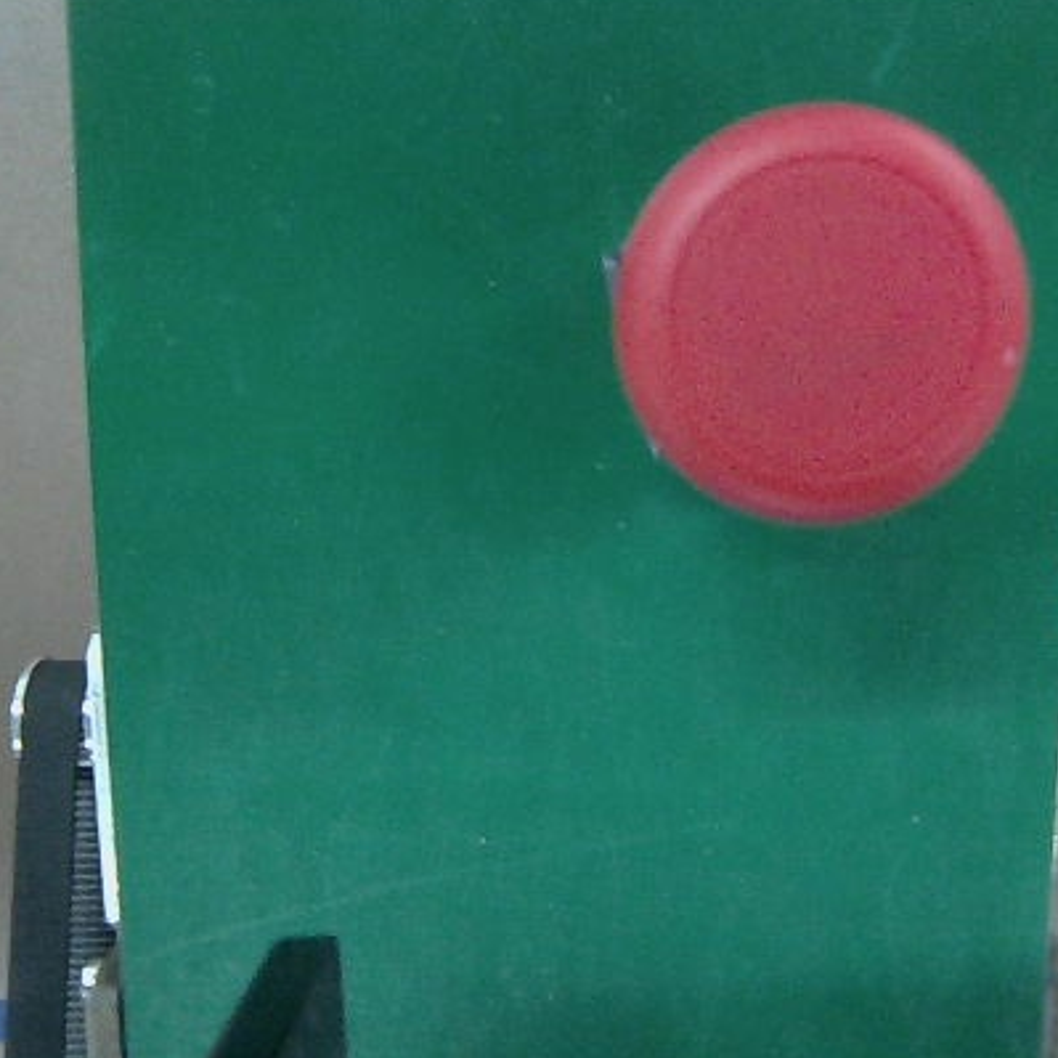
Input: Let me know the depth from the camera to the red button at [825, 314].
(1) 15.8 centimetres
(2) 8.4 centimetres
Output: (1) 15.8 centimetres
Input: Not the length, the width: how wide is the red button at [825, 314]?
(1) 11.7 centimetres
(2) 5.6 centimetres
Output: (2) 5.6 centimetres
